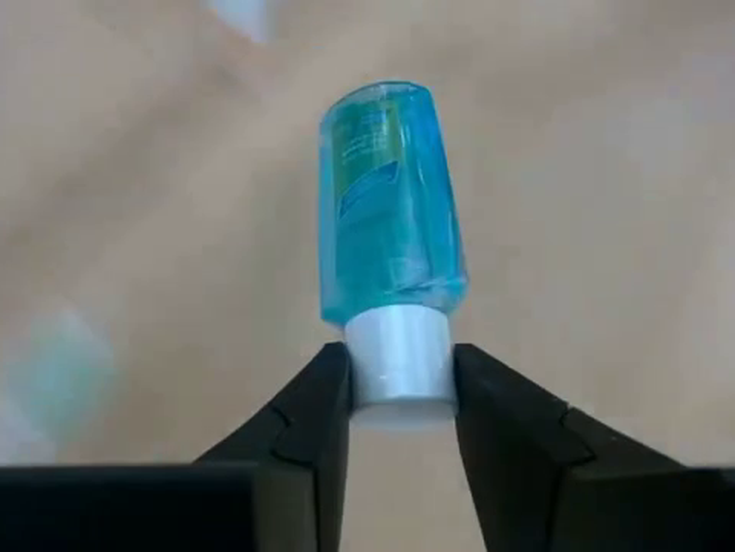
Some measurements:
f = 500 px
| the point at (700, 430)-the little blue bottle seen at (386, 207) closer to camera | The little blue bottle seen at (386, 207). |
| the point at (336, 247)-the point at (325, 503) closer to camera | The point at (325, 503). |
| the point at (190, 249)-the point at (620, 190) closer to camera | The point at (190, 249). |
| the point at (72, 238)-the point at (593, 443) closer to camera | The point at (593, 443). |
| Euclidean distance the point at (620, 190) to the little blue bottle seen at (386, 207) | 19 centimeters. |
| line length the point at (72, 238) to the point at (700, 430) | 28 centimeters. |
